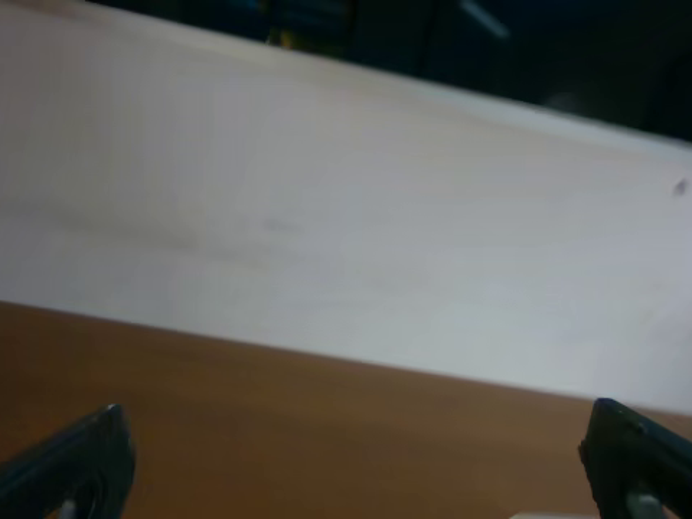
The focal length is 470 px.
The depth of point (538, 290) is 653 mm.
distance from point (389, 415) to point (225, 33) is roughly 500 mm
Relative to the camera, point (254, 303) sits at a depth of 645 mm.
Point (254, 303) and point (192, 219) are 137 mm apart.
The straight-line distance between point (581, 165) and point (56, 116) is 666 mm.
